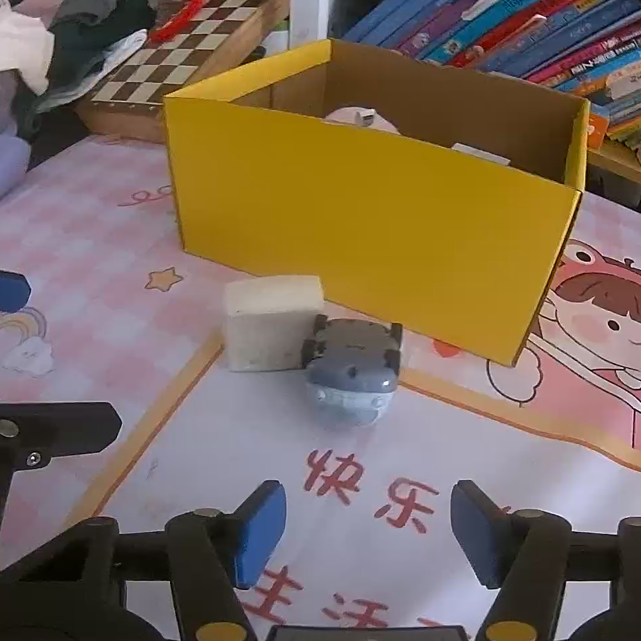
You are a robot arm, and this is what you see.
1. Check whether the camera can see a chessboard. Reply YES or NO.
YES
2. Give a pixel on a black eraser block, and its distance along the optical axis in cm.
not in frame
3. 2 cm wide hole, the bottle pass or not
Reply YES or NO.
bottle not visible
4. Give the pixel coordinates of the yellow cardboard box.
x=376, y=212
5. Do you have the cream block in sight? Reply YES or NO.
YES
